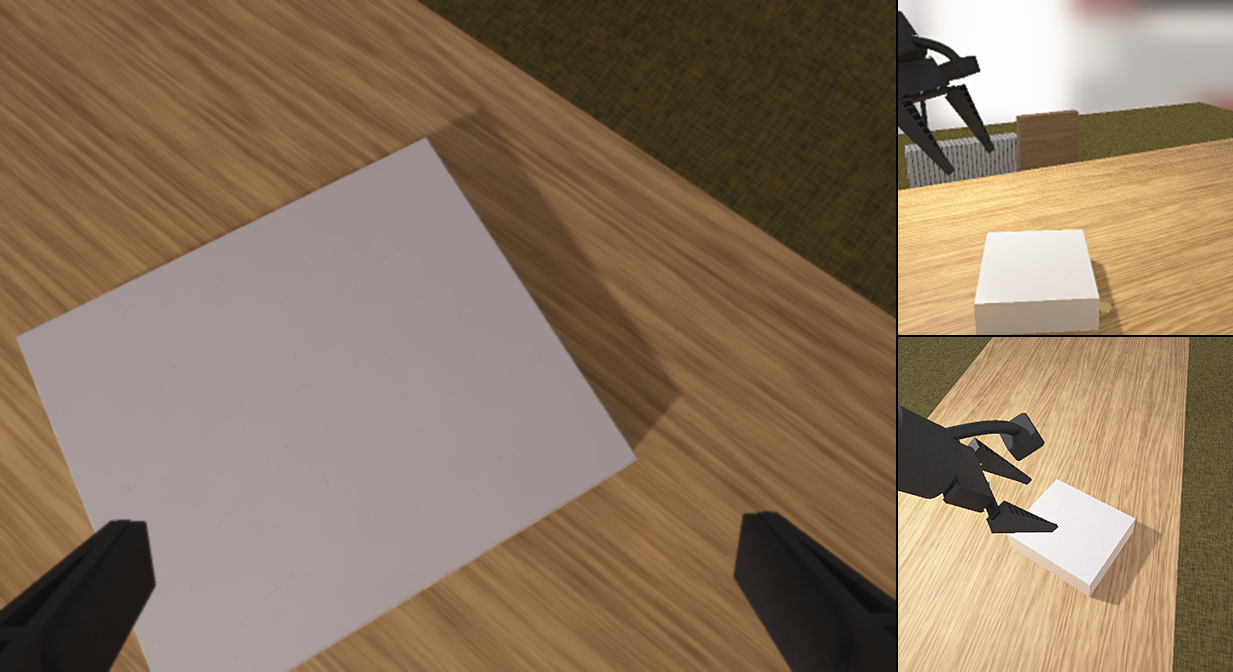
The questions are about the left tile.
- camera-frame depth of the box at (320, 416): 11.6in.
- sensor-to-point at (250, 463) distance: 11.3in.
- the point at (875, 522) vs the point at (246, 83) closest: The point at (875, 522).
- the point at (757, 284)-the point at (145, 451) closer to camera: The point at (145, 451).
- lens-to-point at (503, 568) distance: 12.9in.
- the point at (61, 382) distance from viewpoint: 11.7in.
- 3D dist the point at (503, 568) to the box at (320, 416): 4.4in.
